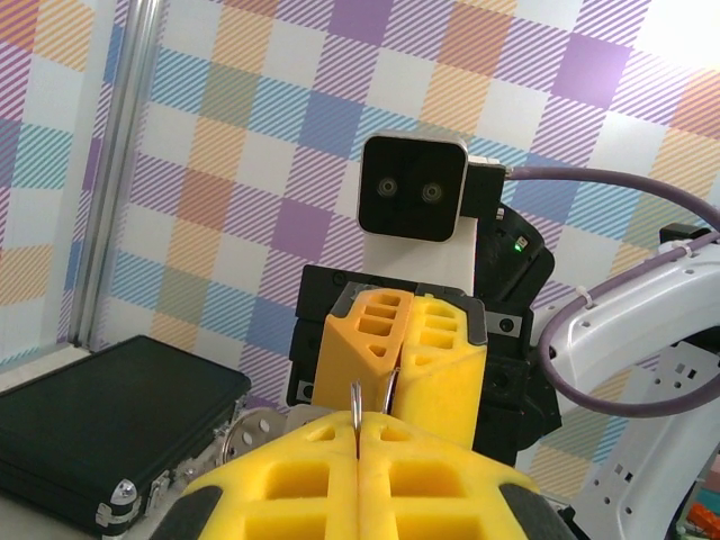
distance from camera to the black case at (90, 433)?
The range from the camera to the black case at (90, 433) is 0.457 meters.

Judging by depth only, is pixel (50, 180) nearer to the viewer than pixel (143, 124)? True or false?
true

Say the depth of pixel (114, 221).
From where the picture was taken, pixel (114, 221) is about 0.768 meters away.

